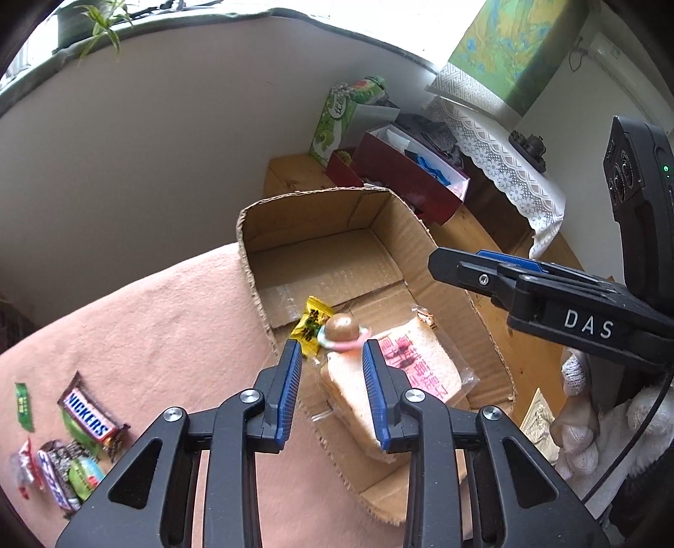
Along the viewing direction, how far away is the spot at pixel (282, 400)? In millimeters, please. 77 mm
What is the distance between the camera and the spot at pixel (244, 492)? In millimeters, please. 41 mm
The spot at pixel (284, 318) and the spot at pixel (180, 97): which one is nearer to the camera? the spot at pixel (284, 318)
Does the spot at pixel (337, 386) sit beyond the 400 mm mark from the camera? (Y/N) N
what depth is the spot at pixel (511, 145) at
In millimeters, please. 824 mm
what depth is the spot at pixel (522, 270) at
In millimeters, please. 86 mm
